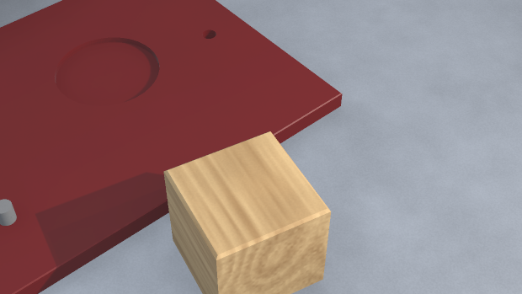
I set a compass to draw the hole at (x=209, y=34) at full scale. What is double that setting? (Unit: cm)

Around 0.8 centimeters

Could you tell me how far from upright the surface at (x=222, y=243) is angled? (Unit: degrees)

Around 90°

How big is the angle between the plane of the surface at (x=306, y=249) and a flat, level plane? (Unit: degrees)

Around 90°

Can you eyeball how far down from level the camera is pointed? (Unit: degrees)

Around 47°

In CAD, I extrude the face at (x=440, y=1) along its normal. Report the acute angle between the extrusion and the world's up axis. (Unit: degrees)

Around 0°

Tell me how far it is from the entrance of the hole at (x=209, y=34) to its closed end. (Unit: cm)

Around 0.5 centimeters

